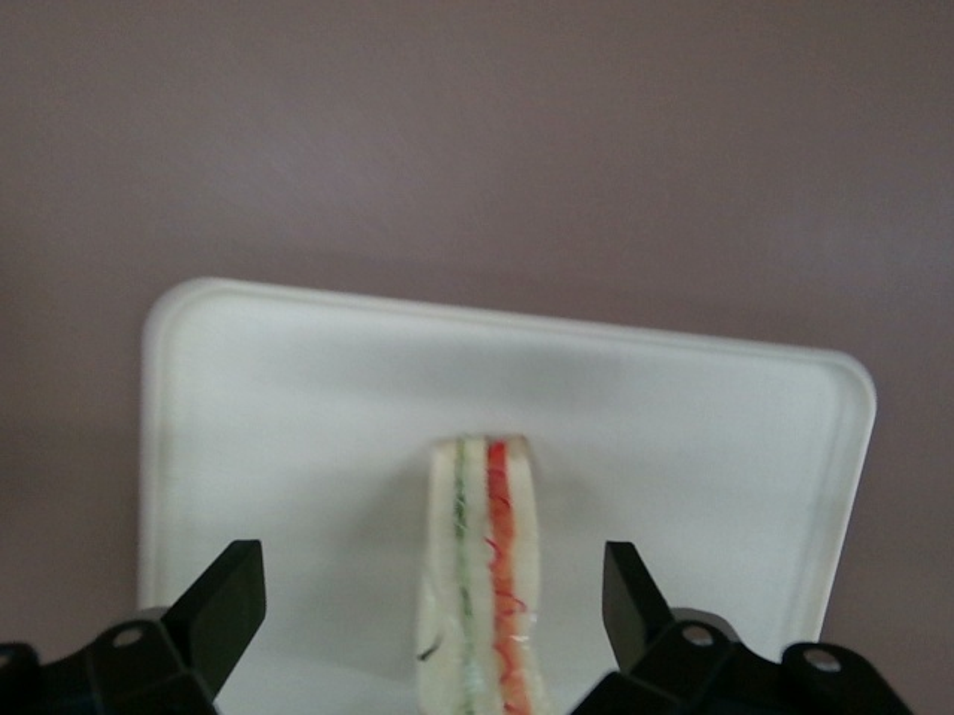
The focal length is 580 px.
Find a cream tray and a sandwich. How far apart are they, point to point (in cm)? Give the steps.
Cream tray: pixel (300, 404), depth ~ 29.2 cm
Sandwich: pixel (480, 583), depth ~ 29.3 cm
Gap across the image ~ 12.9 cm
Depth gap = 29.3 - 29.2 = 0.1 cm
Straight-line distance = sqrt(gap across the image**2 + depth gap**2) = sqrt(12.9**2 + 0.1**2) = 12.9 cm
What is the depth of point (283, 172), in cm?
27.4
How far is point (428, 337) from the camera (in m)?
0.292
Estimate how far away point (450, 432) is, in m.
0.302
